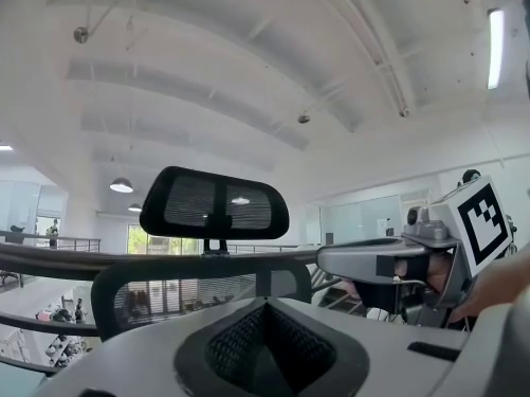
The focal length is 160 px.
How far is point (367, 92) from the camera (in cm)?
213.8
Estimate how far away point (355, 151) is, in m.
3.180
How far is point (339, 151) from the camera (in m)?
3.486
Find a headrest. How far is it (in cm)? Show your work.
Pixel: (215, 204)
Opposite edges: (210, 239), (222, 175)
Size in pixels = sqrt((222 - 210)**2 + (239 - 175)**2) = 65 px
Real size ~ 17.1 cm
Depth = focal length * real size / size in pixels = 160 * 17.1 / 65 = 42.1 cm
